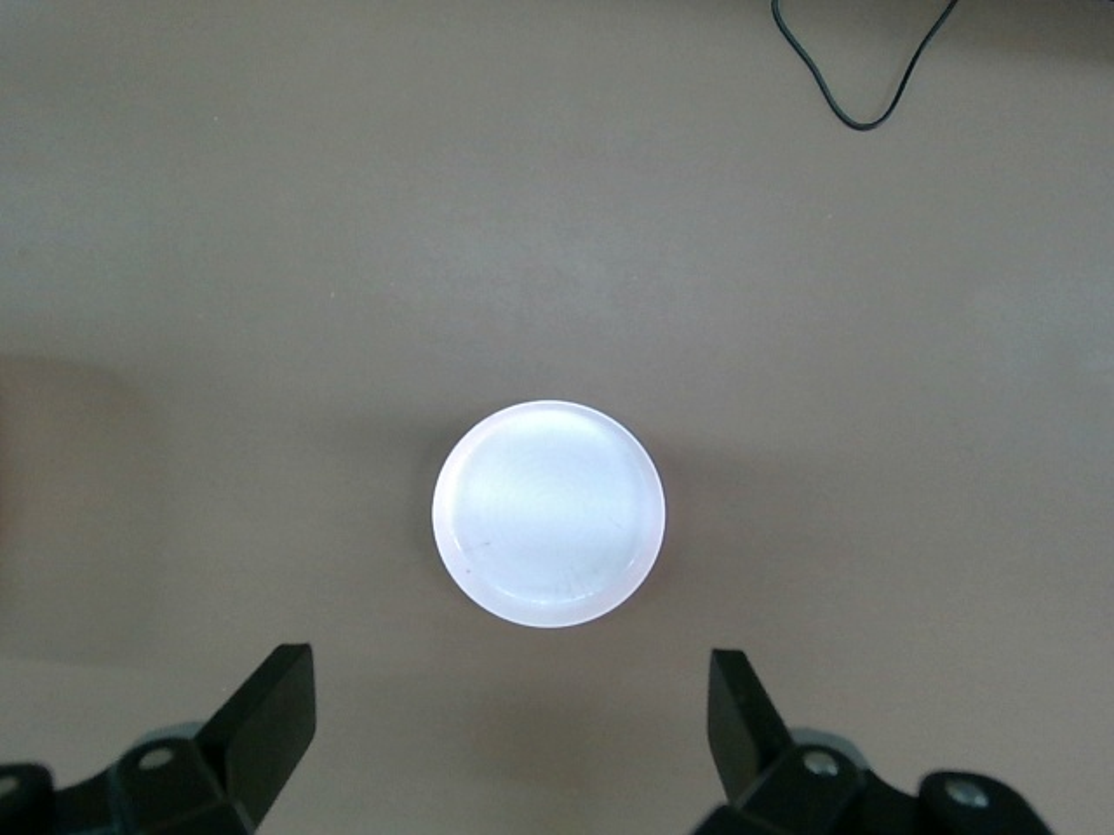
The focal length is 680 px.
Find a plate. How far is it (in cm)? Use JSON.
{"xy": [547, 496], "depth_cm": 54.9}
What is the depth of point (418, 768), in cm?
58.1
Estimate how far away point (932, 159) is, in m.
0.53
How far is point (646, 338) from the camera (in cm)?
54.2
